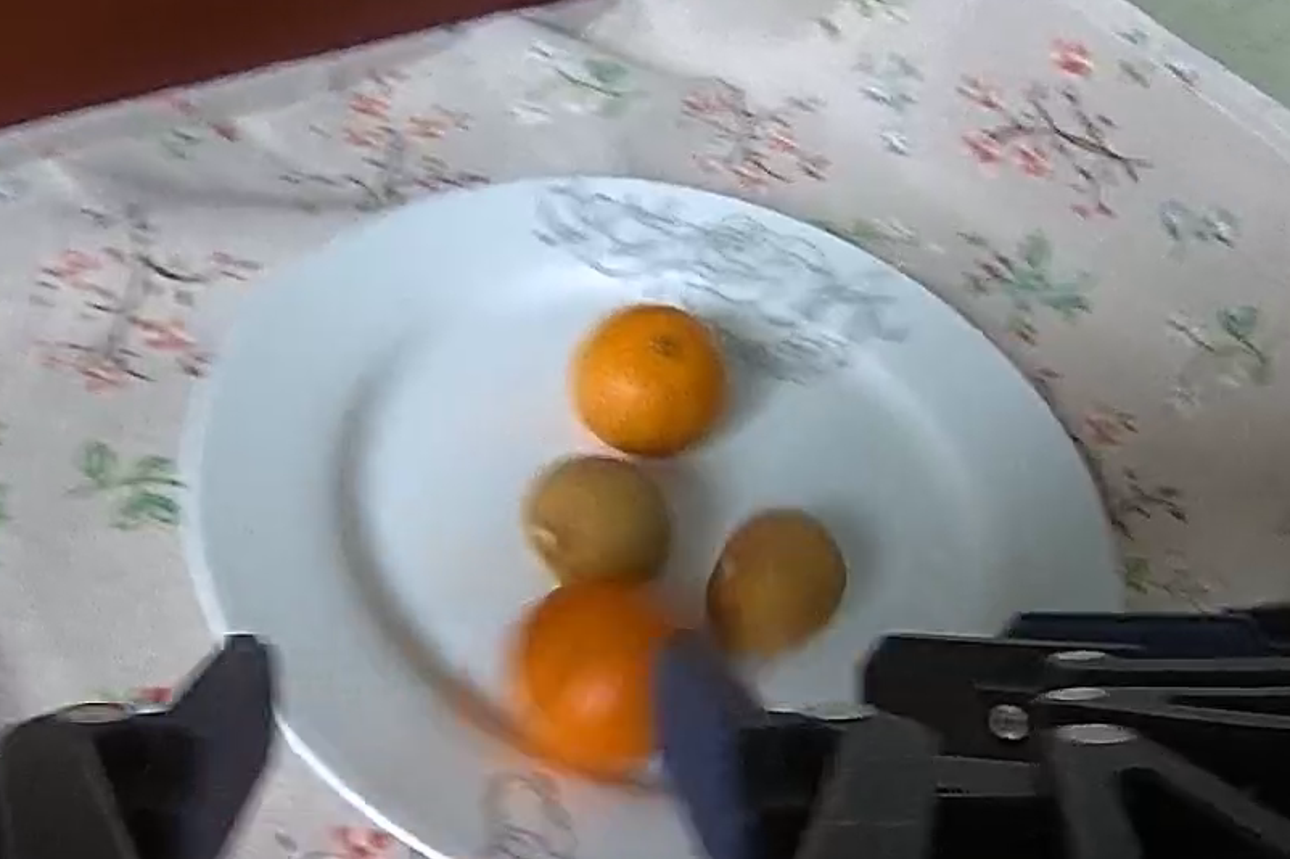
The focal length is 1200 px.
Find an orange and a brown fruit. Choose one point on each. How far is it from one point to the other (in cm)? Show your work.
Orange: at (650, 374), depth ≈ 25.3 cm
Brown fruit: at (776, 584), depth ≈ 23.1 cm
Offset in the image plane ≈ 4.7 cm
Depth offset = 25.3 - 23.1 = 2.2 cm
Distance = √(offset in the image plane² + depth offset²) = √(4.7² + 2.2²) = 5.2 cm
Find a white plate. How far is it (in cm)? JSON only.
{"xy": [383, 402], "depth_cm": 26.8}
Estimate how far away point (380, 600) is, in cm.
22.9
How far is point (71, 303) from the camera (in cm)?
28.2
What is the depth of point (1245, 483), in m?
0.28
